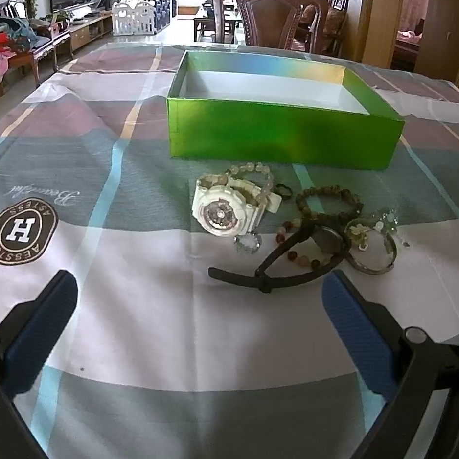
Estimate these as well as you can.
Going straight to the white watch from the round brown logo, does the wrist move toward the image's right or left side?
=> right
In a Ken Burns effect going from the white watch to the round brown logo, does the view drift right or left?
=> left
